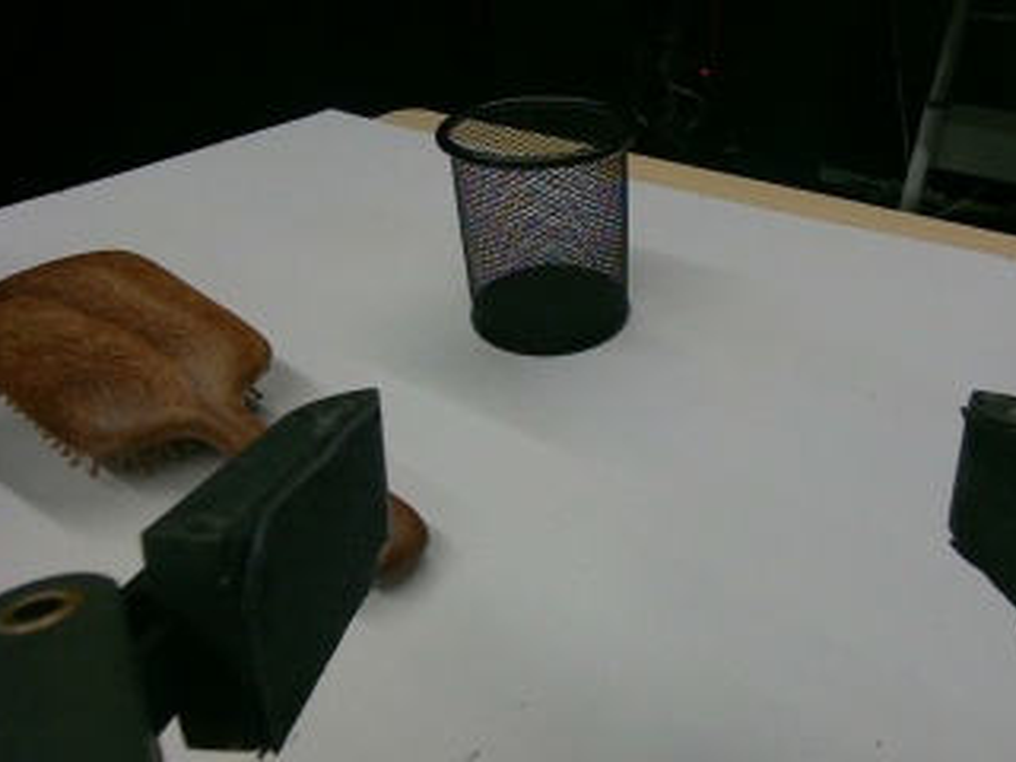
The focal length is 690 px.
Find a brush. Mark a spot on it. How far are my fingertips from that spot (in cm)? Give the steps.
Where the fingertips would meet: pixel (663, 420), depth ≈ 11.2 cm
Brush: pixel (112, 360), depth ≈ 26.2 cm
Ahead = object depth - fingertip depth = 26.2 - 11.2 = 15.0 cm
Right of the fingertips ≈ -19.8 cm
Down from the fingertips ≈ -1.4 cm
Straight-line distance = √(ahead² + right² + down²) = √(15.0² + (-19.8)² + (-1.4)²) = 24.9 cm
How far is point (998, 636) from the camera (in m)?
0.214
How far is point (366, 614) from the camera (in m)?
0.223
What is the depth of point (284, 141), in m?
0.587
